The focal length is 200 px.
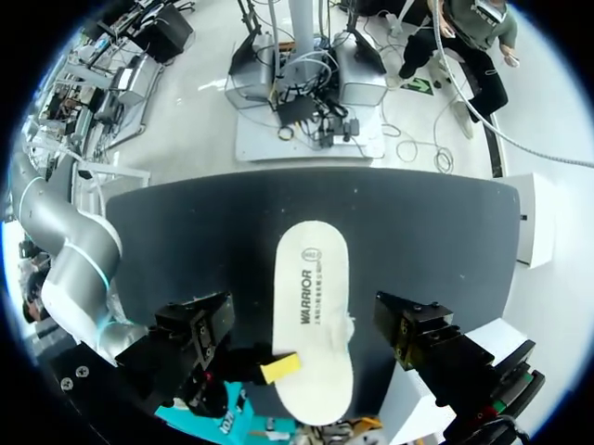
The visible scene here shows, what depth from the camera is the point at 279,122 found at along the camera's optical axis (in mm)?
941

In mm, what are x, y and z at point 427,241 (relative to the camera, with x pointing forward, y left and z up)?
(310, -232, -25)

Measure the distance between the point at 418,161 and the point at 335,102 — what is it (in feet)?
1.986

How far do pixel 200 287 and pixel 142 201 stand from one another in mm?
248

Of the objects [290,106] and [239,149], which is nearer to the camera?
[290,106]

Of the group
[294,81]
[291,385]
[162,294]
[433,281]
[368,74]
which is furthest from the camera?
[294,81]

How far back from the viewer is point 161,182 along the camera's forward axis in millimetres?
1087

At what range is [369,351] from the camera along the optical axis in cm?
33.8

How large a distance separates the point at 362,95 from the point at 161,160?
1.340m

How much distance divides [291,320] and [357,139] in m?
0.970

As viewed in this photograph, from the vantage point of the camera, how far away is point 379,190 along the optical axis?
309 millimetres

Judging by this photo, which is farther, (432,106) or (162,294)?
(432,106)

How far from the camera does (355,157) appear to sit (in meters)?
0.940

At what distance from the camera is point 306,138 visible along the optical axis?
3.088 feet

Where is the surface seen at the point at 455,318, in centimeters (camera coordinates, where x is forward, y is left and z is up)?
(31.8, -35.9, -21.3)

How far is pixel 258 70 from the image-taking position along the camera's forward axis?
0.689 metres

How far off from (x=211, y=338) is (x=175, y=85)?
181.2 centimetres

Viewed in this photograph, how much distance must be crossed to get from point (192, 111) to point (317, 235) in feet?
4.617

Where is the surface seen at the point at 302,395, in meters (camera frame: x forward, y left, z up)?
(0.158, 0.000, -0.186)

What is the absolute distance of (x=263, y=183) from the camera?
0.321 metres

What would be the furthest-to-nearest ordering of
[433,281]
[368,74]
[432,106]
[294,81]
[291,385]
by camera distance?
[432,106] > [294,81] > [368,74] > [433,281] > [291,385]

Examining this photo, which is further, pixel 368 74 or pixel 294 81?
pixel 294 81

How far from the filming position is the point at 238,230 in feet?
1.085
